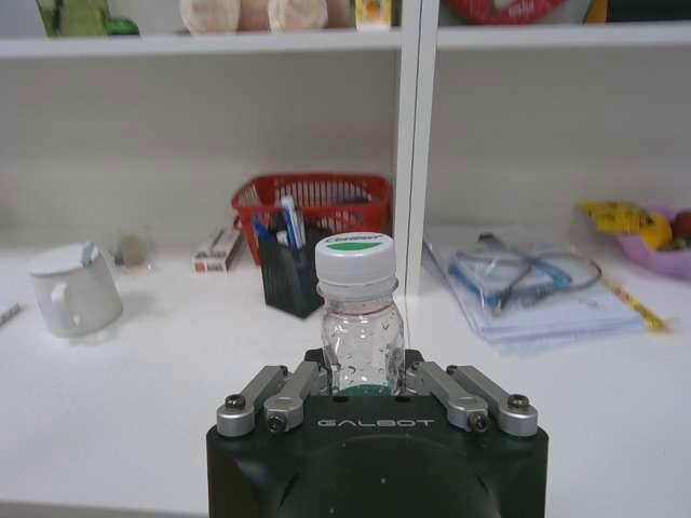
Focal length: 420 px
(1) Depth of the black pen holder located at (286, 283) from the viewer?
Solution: 0.55 meters
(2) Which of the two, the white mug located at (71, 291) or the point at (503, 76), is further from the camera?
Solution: The point at (503, 76)
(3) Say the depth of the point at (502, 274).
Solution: 0.58 meters
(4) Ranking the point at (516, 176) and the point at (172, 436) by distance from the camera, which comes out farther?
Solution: The point at (516, 176)
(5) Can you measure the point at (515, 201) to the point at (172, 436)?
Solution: 0.67 meters
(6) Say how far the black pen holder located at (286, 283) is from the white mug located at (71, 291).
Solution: 0.26 meters
